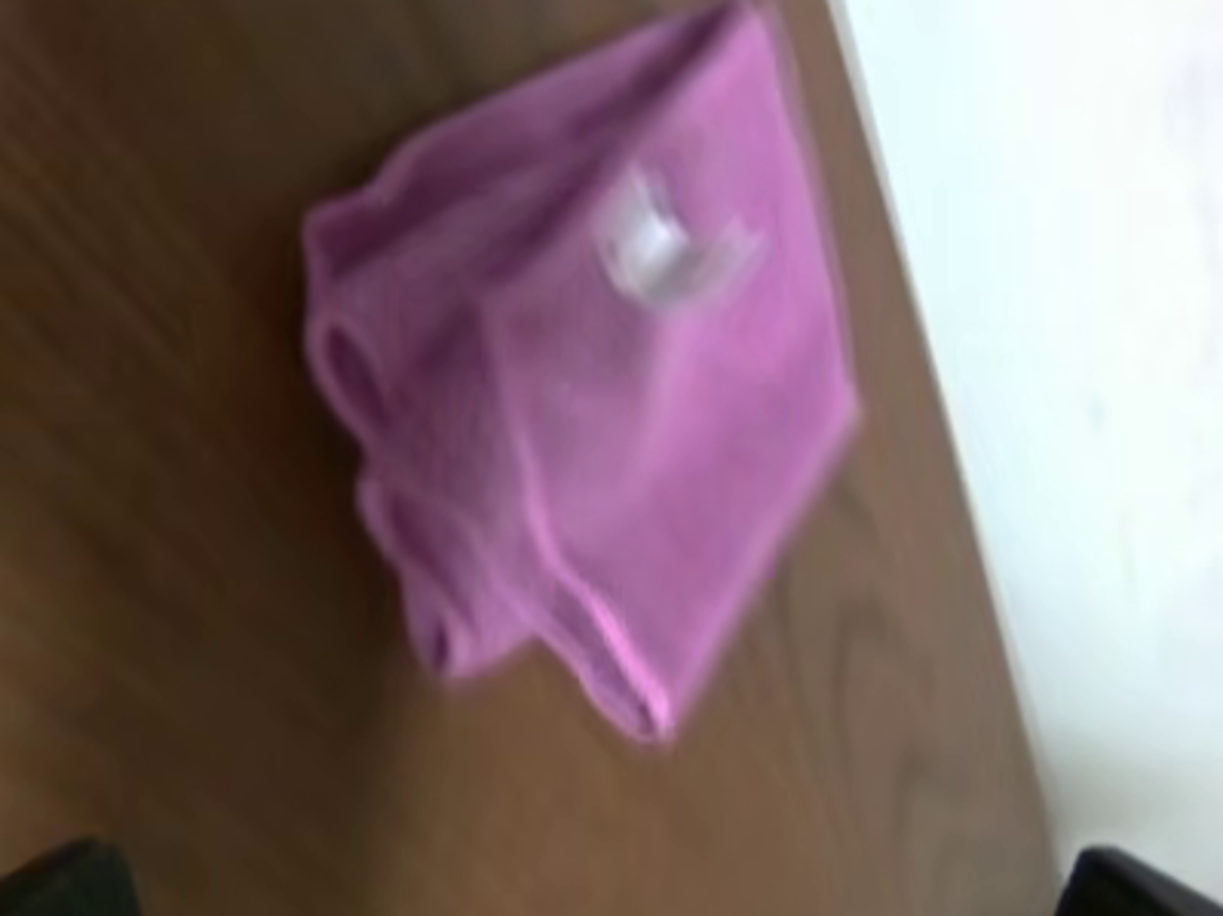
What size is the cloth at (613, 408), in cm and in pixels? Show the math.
Real span ≈ 15.2 cm
Opposite edges: (508, 92), (704, 680)
Apparent span = √((704 - 508)² + (680 - 92)²) = 620 px
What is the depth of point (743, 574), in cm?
27.5
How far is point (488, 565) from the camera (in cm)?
22.8
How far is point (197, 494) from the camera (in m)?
0.204
